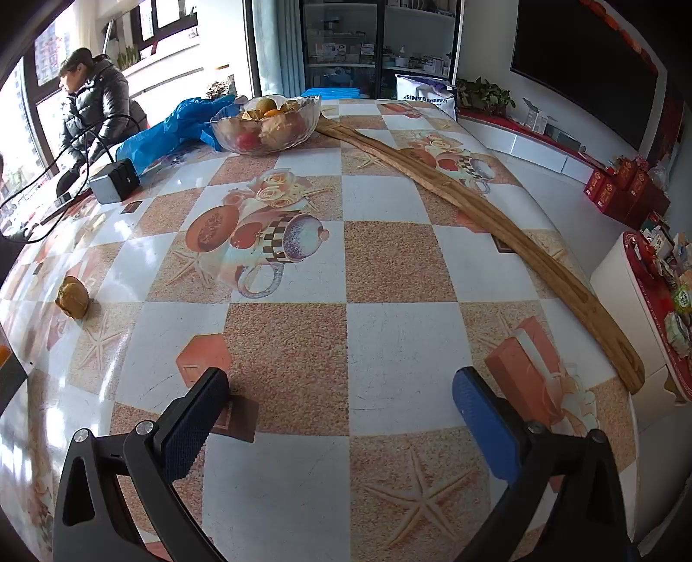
direct distance the point at (288, 362)–the point at (290, 189) (cm) = 14.3
distance from camera to the point at (138, 400) (cm) = 10.1
depth order the point at (290, 189) vs the point at (176, 135) - farther = point at (176, 135)
the point at (288, 362) distance from lens (cm) = 11.8
viewer distance to the point at (416, 336) (cm) = 12.5
the point at (507, 161) depth from viewpoint (cm) = 146.8
viewer distance to the point at (284, 485) (cm) = 8.6
